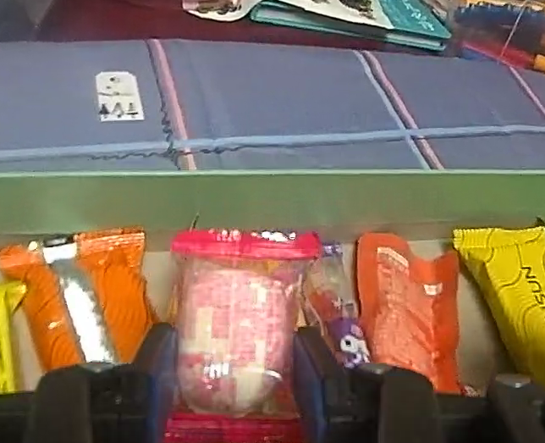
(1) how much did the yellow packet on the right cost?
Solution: can't tell from the photo
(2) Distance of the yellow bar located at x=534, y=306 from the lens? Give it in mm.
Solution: 310 millimeters
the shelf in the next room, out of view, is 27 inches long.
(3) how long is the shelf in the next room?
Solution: 27 inches
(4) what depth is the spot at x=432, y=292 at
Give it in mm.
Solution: 315 millimeters
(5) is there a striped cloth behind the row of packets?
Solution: yes, there is
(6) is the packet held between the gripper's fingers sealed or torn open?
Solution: it looks sealed along its top edge.
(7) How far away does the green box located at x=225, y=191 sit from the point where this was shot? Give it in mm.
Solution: 288 millimeters
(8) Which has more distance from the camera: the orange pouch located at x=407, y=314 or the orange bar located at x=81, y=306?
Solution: The orange pouch
